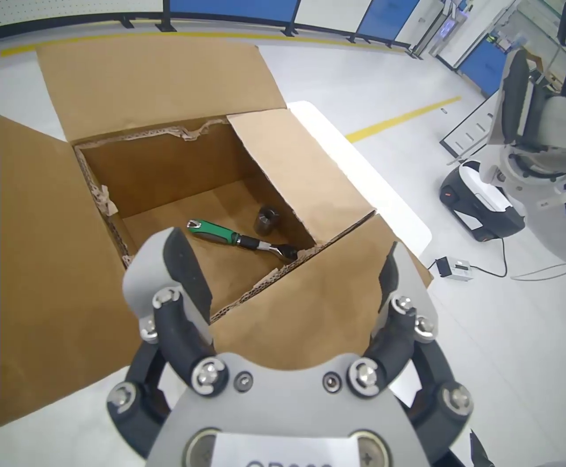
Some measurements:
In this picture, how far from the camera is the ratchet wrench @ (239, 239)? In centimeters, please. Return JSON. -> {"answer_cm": 36.8}
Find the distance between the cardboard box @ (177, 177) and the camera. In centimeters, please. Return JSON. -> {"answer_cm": 33.3}
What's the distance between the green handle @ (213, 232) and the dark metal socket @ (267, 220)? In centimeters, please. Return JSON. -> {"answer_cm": 9.5}
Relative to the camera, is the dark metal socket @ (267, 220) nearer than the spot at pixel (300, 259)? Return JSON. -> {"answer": false}
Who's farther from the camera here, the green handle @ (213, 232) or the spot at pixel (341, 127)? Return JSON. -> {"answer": "spot at pixel (341, 127)"}
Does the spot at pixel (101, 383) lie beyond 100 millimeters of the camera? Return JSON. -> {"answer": true}
